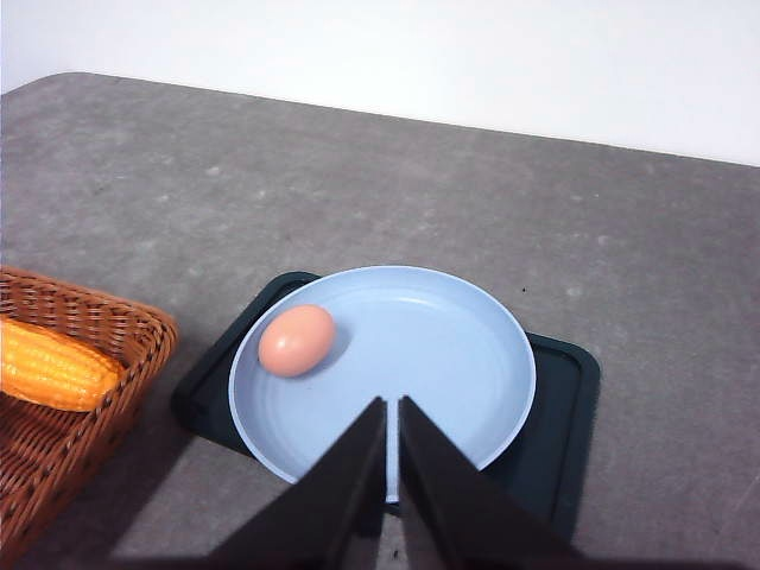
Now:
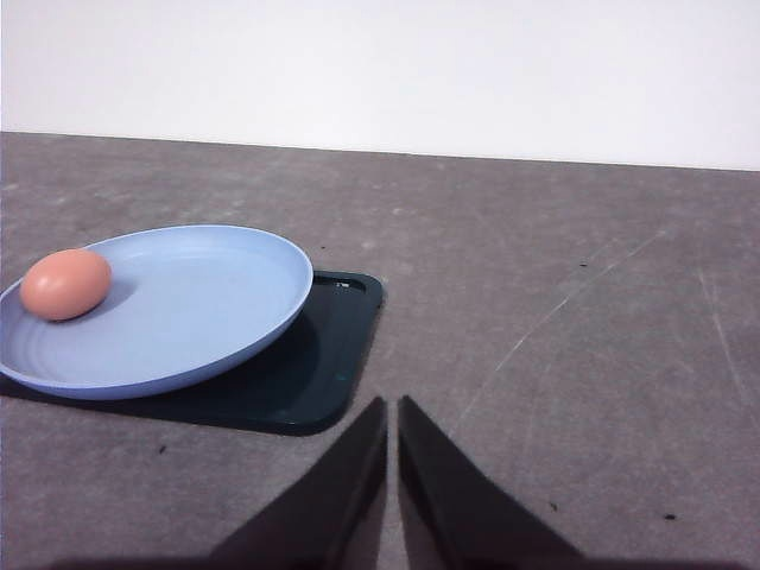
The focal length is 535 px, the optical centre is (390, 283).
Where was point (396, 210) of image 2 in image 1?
[601, 239]
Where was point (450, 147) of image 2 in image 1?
[663, 143]
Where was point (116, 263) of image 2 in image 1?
[332, 307]
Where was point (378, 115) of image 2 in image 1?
[582, 101]
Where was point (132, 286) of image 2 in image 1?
[348, 335]
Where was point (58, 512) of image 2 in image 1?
out of view
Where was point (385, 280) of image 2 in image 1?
[598, 352]
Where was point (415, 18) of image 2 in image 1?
out of view
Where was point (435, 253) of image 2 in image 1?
[652, 314]
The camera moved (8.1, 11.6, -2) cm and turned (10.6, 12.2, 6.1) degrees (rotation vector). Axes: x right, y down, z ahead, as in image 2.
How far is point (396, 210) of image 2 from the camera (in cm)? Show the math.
Same point in image 1: (601, 239)
Lens distortion: small
With the camera's turn undone = (601, 239) rotated by (-10.6, -12.2, -6.1) degrees = (477, 323)
Disparity in y = 323 − 210 = 113 px
Pixels from centre = 323 − 283 = 40 px
Depth = (focal length × move down − pixels from centre × move ahead) ÷ disparity = (535 × 11.6 − 40 × (-2)) ÷ 113 = (6206 − (-80)) ÷ 113 = 6286 ÷ 113 = 55.6 cm
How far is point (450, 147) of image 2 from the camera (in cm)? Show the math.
Same point in image 1: (663, 143)
Lens distortion: small
With the camera's turn undone = (663, 143) rotated by (-10.6, -12.2, -6.1) degrees = (516, 232)
Disparity in y = 232 − 147 = 85 px
Pixels from centre = 232 − 283 = -51 px
Depth = (focal length × move down − pixels from centre × move ahead) ÷ disparity = (535 × 11.6 − (-51) × (-2)) ÷ 85 = (6206 − 102) ÷ 85 = 6104 ÷ 85 = 71.8 cm
